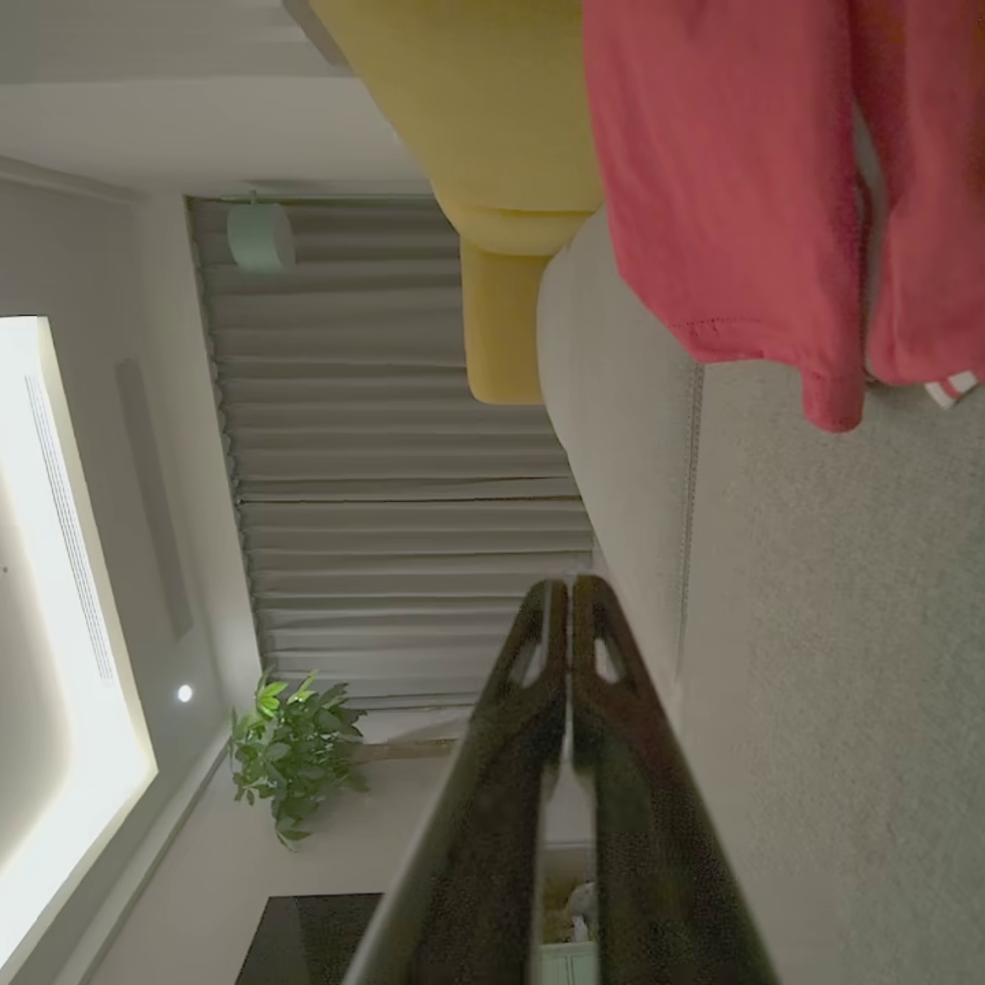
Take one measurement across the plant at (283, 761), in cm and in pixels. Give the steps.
Real span ≈ 59.8 cm
Edge pixels: (234, 768), (357, 752)
Span in pixels = √((357 − 234)² + (768 − 752)²) = 124 px
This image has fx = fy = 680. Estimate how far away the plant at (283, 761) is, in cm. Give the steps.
Depth = focal length × real span / span in pixels = 680 × 59.8 / 124 = 327.9 cm
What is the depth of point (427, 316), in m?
3.600
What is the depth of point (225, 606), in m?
3.948
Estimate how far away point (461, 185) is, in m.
1.222
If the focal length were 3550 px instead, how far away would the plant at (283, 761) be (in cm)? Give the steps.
Depth = focal length × real span / span in pixels = 3550 × 59.8 / 124 = 1712.0 cm
